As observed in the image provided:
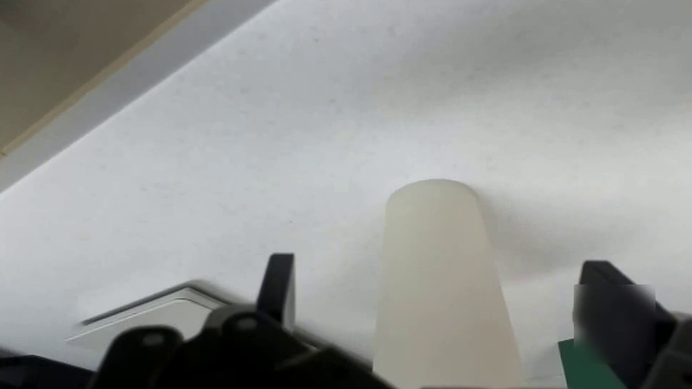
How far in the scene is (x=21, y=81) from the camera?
55.2cm

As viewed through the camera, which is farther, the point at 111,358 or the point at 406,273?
the point at 406,273

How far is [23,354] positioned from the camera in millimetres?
604

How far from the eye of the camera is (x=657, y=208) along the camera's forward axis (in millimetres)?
350

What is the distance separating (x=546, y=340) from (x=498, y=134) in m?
0.347

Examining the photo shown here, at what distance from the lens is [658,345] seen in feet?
0.401

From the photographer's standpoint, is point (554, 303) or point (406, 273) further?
point (554, 303)

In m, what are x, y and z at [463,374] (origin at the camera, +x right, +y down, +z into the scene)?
(0.053, 0.081, 0.234)

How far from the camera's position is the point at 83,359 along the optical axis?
24.31 inches

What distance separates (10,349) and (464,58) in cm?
60.0

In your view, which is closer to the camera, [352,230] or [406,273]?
[406,273]

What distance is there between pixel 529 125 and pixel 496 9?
3.07 inches

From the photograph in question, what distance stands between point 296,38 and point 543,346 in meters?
0.470

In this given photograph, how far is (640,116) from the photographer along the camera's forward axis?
28.0cm

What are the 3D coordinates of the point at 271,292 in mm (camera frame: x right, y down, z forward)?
(-19, 25, 130)

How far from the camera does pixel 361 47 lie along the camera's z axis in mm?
246

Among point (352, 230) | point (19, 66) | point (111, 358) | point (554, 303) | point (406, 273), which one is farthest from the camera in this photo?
point (19, 66)

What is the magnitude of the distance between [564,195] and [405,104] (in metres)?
0.135

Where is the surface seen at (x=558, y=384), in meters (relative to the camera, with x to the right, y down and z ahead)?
(0.268, 0.240, 0.656)

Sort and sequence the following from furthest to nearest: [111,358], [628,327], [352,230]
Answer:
[352,230] > [628,327] > [111,358]

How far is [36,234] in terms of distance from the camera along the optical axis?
0.382 m

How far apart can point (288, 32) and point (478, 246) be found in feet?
0.504

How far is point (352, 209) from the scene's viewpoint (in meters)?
0.351
